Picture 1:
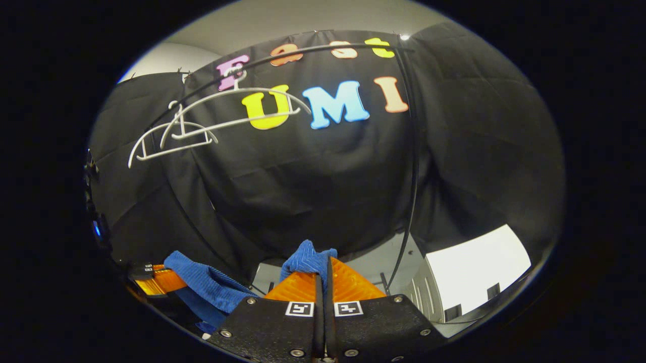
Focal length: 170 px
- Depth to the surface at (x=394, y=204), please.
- 42.0 in
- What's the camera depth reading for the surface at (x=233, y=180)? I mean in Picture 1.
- 36.1 in
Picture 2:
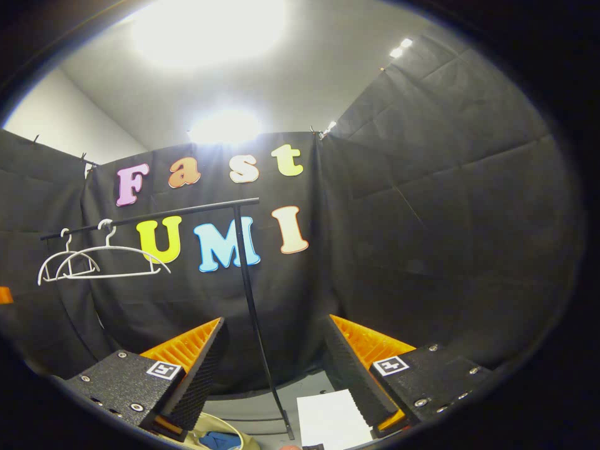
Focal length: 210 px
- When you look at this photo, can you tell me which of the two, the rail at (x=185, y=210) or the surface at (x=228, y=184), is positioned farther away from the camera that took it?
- the surface at (x=228, y=184)
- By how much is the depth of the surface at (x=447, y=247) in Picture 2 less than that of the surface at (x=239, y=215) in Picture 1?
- 17.3 in
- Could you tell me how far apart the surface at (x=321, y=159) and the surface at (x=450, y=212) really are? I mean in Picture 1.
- 36.9 in
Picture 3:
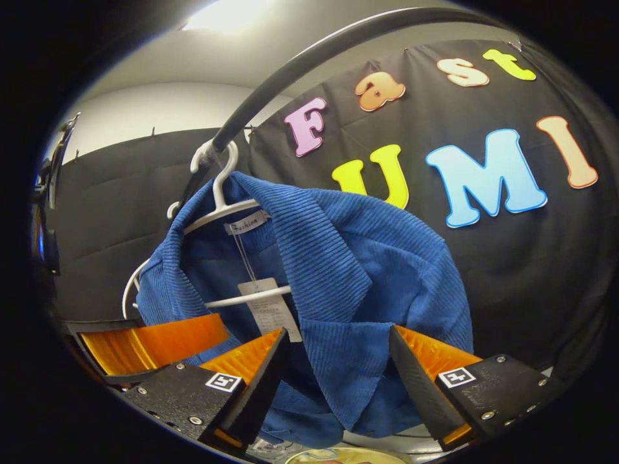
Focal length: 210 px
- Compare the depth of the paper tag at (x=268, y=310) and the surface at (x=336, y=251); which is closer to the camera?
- the surface at (x=336, y=251)
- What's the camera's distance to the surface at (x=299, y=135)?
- 38.2 in
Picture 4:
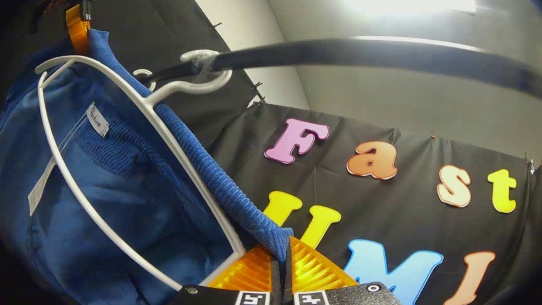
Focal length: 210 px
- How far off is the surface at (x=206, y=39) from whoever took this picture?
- 56.0 in
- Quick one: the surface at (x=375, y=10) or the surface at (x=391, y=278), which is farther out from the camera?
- the surface at (x=375, y=10)
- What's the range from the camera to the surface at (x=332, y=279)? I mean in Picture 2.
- 44.0 in
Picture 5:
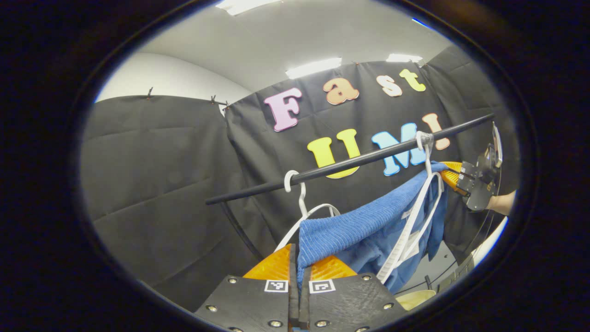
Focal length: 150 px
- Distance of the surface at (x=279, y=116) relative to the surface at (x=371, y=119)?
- 24.7 in
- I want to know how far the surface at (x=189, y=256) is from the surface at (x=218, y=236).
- 9.2 in
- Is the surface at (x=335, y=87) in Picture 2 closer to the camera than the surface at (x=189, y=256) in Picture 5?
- no
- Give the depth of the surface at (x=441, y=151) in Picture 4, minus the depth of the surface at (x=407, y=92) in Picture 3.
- 4.9 in
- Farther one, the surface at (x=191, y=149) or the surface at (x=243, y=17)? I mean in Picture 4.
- the surface at (x=243, y=17)
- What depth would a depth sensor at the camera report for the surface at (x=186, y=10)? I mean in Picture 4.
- 44.3 in
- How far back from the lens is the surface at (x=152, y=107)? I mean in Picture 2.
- 61.0 in
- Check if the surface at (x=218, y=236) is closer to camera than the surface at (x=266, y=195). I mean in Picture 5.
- yes
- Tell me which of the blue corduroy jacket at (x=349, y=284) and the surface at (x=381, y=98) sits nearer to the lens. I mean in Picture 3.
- the blue corduroy jacket at (x=349, y=284)
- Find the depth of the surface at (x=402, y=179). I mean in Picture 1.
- 39.5 in
